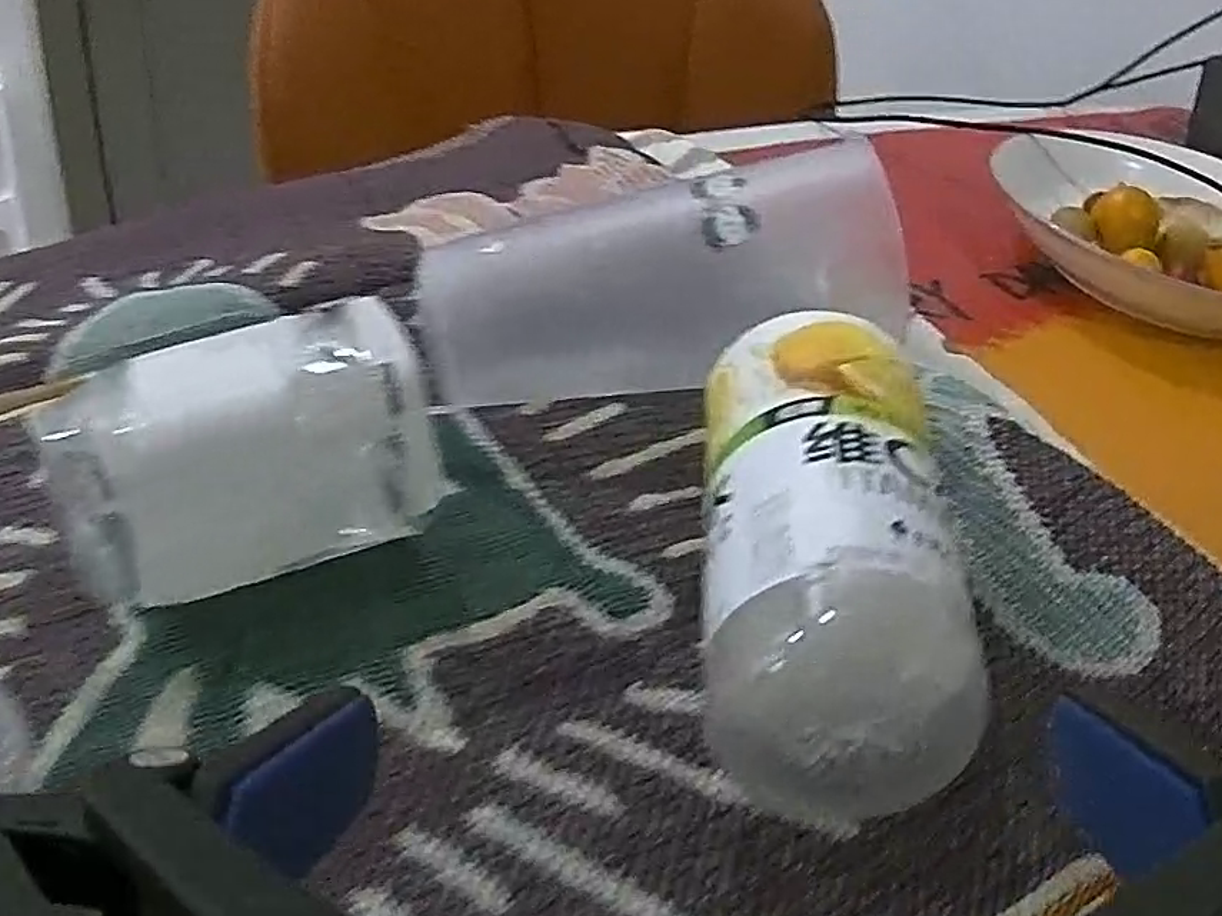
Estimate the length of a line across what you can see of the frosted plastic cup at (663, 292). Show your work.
Actual size: about 6.6 cm
Edges: (639, 193), (686, 387)
Size in pixels = sqrt((686 - 639)^2 + (387 - 193)^2) = 200 px
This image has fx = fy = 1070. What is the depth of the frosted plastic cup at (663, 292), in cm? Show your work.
Depth = focal length * actual size / size in pixels = 1070 * 6.6 / 200 = 35.3 cm
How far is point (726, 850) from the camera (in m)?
0.221
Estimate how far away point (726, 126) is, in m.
0.823
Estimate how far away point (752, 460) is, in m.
0.248
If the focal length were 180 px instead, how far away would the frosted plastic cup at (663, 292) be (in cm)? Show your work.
Depth = focal length * actual size / size in pixels = 180 * 6.6 / 200 = 5.9 cm
